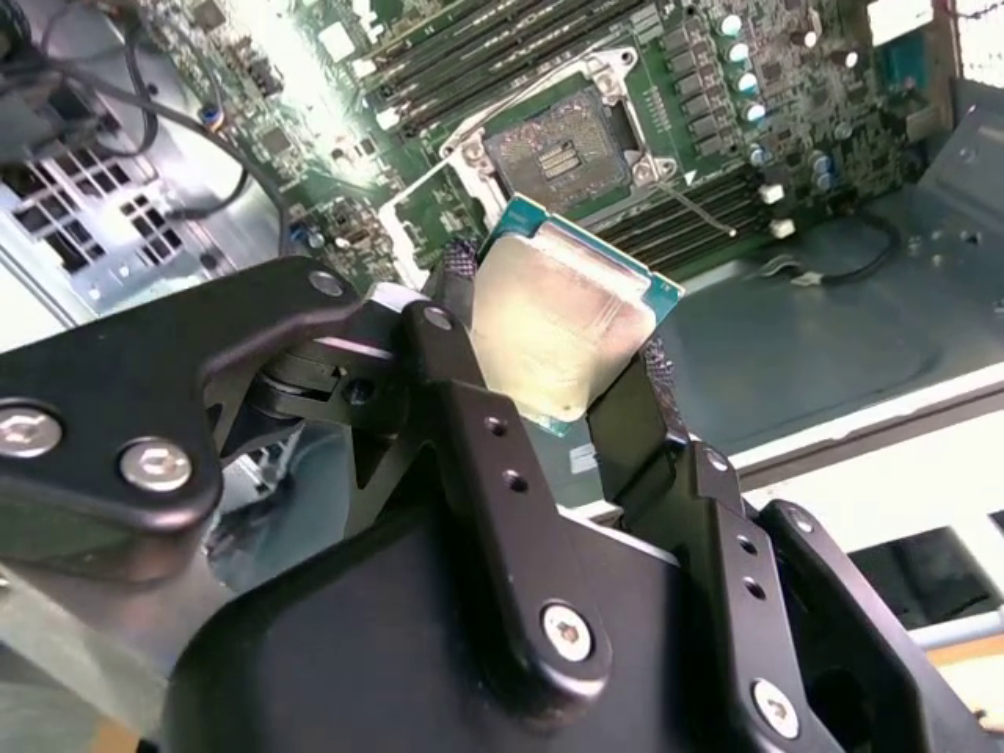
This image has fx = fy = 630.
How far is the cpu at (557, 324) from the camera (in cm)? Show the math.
True size: about 4.2 cm
Edge pixels: (475, 275), (627, 366)
Size in pixels = sqrt((627 - 475)^2 + (366 - 275)^2) = 177 px
Depth = focal length * true size / size in pixels = 630 * 4.2 / 177 = 14.9 cm
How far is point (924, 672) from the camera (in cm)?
8.7
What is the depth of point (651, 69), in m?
0.28
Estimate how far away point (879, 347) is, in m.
0.24
